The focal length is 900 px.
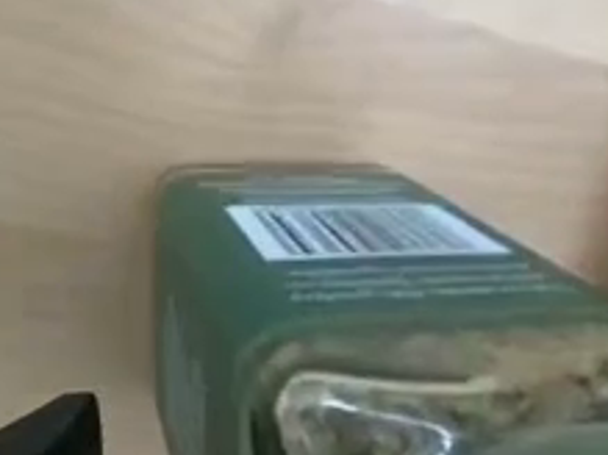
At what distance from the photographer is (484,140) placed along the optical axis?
6.36 inches

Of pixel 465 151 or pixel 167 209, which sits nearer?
pixel 167 209

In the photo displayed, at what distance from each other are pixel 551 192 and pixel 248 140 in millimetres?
58

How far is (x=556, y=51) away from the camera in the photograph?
6.34 inches

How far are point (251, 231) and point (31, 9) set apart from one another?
5.4 cm

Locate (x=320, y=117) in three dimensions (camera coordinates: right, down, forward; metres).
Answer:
(0.003, -0.018, 0.153)

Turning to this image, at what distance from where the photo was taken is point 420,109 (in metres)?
0.157

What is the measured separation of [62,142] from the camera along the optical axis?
0.469 feet

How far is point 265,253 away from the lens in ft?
0.338

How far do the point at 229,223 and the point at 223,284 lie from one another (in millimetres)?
18

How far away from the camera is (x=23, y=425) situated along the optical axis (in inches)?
3.51

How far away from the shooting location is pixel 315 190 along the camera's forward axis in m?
0.132

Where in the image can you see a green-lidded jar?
(373,339)

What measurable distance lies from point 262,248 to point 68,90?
0.053 metres

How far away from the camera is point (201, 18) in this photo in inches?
5.66

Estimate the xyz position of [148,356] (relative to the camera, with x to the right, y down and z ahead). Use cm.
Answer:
(-2.7, 2.3, 15.5)
